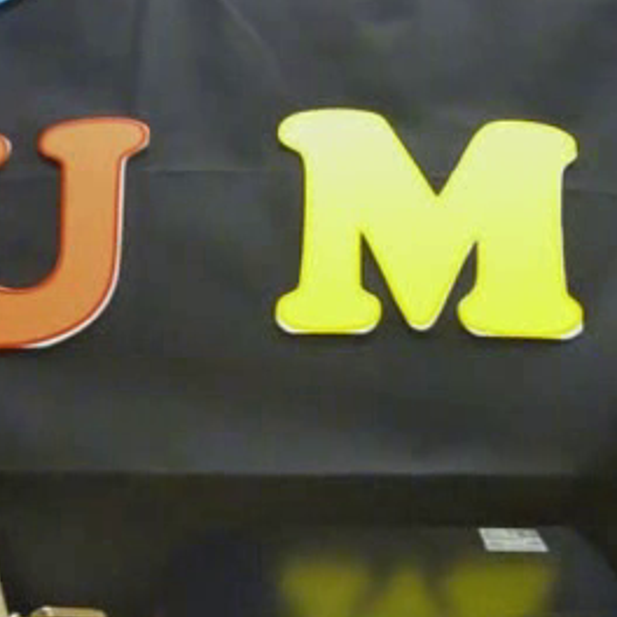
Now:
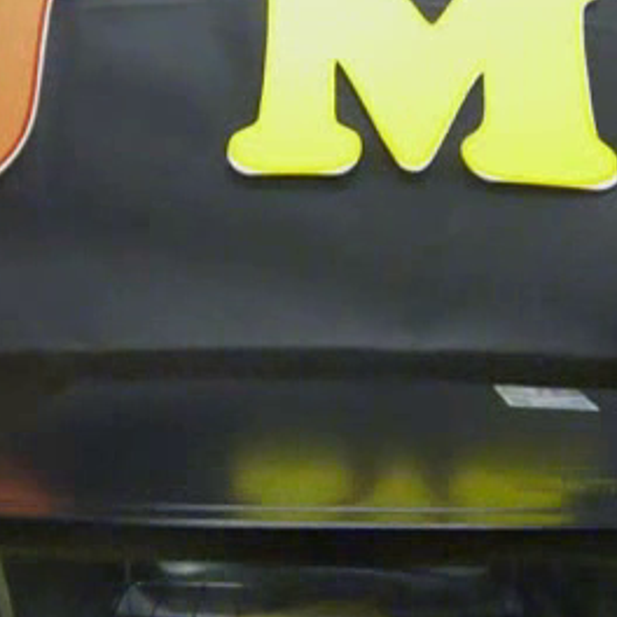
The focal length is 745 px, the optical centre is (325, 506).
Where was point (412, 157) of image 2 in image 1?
[420, 318]
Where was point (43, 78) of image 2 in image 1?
[122, 239]
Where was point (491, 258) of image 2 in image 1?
[480, 398]
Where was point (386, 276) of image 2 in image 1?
[400, 414]
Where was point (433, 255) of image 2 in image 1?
[436, 397]
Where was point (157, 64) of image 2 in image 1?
[215, 227]
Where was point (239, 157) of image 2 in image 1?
[285, 318]
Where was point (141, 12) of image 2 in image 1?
[200, 177]
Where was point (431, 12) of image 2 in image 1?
[437, 183]
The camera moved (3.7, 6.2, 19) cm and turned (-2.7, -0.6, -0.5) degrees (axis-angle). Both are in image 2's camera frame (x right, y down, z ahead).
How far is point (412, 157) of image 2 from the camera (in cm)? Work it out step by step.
Same point in image 1: (420, 318)
Lens distortion: too large to triangulate
Depth by eye ≈ 52.2 cm
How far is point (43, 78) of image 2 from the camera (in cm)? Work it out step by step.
Same point in image 1: (122, 239)
Lens distortion: too large to triangulate
Depth by eye ≈ 48.9 cm
